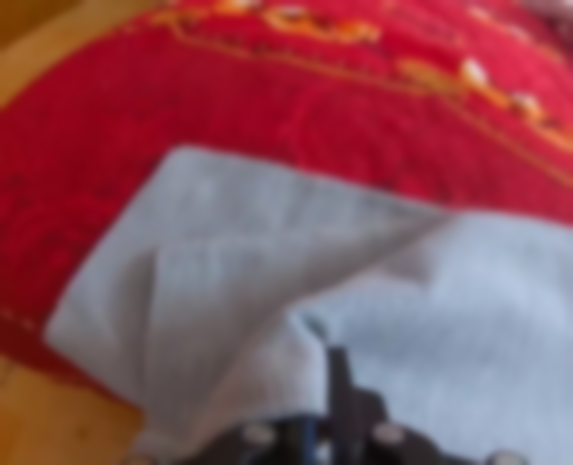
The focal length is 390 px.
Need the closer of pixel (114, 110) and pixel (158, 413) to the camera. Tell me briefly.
Pixel (158, 413) is nearer the lens.

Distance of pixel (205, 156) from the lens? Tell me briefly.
The camera is 21 centimetres from pixel (205, 156).

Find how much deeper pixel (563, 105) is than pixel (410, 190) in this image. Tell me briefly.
22 centimetres.

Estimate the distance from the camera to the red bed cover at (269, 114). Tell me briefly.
Close to 26 centimetres.

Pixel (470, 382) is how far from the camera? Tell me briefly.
Its depth is about 15 centimetres.

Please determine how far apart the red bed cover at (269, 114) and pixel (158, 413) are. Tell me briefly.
Somewhere around 20 centimetres.

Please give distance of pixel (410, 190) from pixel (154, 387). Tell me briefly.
It's about 18 centimetres.

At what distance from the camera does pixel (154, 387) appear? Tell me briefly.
Maybe 13 centimetres.

